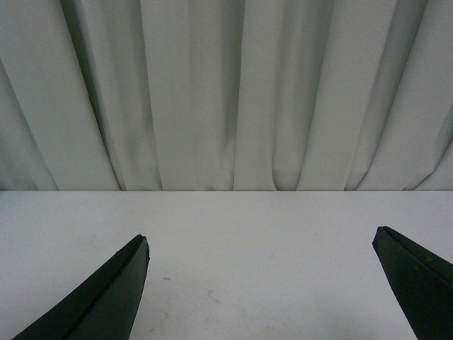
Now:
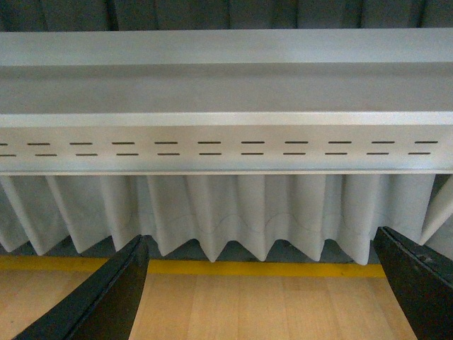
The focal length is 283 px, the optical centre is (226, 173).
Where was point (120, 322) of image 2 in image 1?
on the gripper
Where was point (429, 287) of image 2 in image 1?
on the gripper
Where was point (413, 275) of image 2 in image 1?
on the gripper
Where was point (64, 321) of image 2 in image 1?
on the gripper
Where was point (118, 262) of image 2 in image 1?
on the gripper
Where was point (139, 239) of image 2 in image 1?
on the gripper
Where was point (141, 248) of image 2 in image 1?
on the gripper
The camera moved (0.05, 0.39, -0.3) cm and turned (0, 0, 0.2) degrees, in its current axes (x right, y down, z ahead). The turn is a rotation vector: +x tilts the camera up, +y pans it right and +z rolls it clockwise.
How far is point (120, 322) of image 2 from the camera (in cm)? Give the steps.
Match in image 1: it moves with the camera, so can't triangulate
Estimated depth ≈ 8.0 cm
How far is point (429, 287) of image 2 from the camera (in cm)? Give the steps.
Match in image 1: it moves with the camera, so can't triangulate
Estimated depth ≈ 7.4 cm
